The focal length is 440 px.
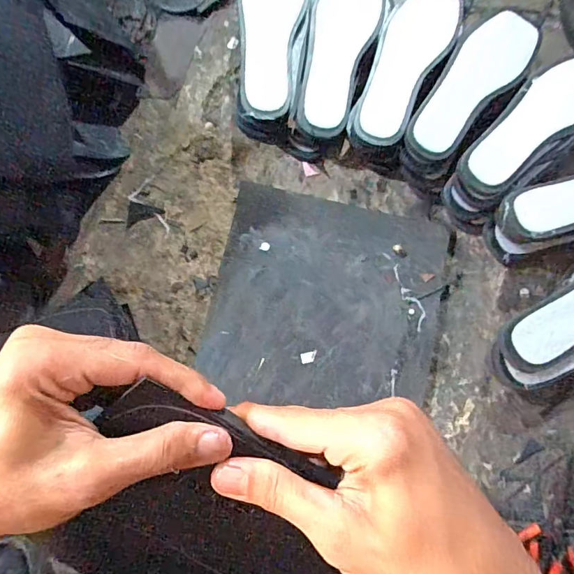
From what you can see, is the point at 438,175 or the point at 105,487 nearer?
the point at 105,487

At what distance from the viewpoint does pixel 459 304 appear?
1.995 feet

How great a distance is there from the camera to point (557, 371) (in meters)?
0.539

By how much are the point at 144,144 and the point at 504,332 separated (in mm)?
526

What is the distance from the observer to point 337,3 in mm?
632

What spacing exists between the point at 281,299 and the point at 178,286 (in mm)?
138

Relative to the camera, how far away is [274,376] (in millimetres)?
550

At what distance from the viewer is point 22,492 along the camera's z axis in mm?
167

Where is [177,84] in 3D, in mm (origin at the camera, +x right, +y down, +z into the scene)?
(-158, -288, 640)

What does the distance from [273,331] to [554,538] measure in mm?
406

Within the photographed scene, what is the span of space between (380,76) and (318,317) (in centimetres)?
33.0

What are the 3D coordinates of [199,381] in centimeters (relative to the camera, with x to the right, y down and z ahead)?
(-4.1, 4.4, 20.0)

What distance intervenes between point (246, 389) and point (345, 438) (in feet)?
1.217

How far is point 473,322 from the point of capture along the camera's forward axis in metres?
0.601

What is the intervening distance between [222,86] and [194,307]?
32.7 cm

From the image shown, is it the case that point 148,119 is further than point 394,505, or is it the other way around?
point 148,119

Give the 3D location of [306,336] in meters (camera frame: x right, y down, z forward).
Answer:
(0.025, 0.065, 0.571)

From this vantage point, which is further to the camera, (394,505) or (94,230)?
(94,230)

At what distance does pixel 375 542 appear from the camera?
17.4 centimetres

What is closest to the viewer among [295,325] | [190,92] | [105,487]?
[105,487]

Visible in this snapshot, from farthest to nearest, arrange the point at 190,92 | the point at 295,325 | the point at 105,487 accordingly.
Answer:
the point at 190,92
the point at 295,325
the point at 105,487

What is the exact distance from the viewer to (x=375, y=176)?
643mm

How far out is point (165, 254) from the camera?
1.935ft
